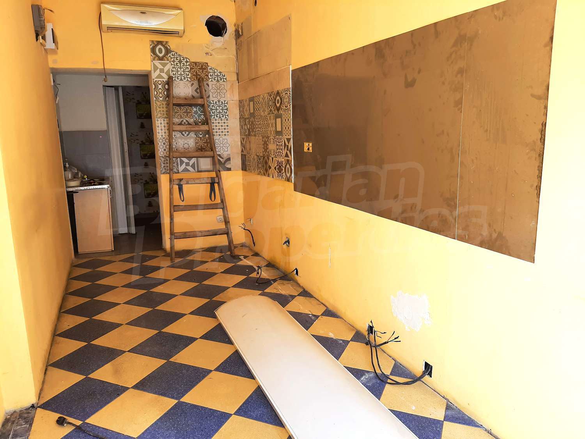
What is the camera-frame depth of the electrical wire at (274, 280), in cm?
385.6
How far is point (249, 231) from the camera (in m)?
4.84
